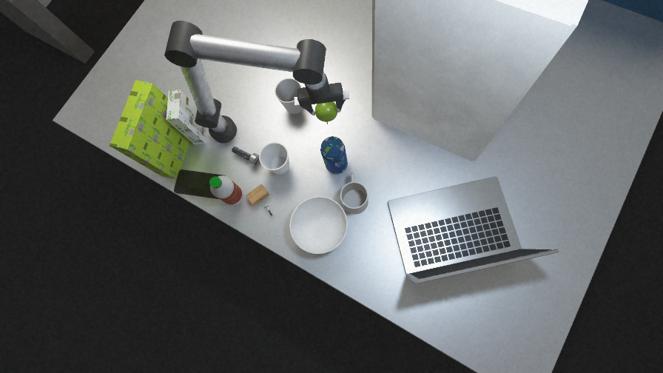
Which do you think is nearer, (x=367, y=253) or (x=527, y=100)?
(x=367, y=253)

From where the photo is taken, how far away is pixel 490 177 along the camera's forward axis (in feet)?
3.756

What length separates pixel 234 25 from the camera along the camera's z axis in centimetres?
137.9

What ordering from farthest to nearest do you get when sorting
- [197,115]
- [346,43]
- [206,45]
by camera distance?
1. [346,43]
2. [197,115]
3. [206,45]

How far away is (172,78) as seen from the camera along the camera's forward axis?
52.99 inches

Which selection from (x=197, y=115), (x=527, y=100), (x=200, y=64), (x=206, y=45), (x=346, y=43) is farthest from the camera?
(x=346, y=43)

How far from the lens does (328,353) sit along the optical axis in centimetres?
182.3

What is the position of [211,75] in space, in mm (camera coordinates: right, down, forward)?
(-398, -369, 1335)

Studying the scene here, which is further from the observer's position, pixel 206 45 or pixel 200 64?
pixel 200 64

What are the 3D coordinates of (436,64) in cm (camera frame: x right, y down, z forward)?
(21.7, -25.2, 82.9)

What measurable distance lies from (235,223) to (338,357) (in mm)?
962

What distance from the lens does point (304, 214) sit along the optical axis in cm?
115.9

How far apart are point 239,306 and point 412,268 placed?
1108 mm

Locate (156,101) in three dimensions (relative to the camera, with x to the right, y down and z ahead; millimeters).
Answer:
(-463, -226, 1067)

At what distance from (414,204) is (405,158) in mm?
144

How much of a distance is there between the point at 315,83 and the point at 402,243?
0.517m

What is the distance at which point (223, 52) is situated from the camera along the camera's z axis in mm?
805

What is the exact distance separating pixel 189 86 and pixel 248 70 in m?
0.404

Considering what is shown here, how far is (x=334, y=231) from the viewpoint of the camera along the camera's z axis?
3.776 ft

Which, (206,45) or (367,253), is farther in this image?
(367,253)

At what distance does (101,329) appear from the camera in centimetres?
195.0

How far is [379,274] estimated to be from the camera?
1.112 metres

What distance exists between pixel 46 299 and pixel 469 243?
206.2 cm
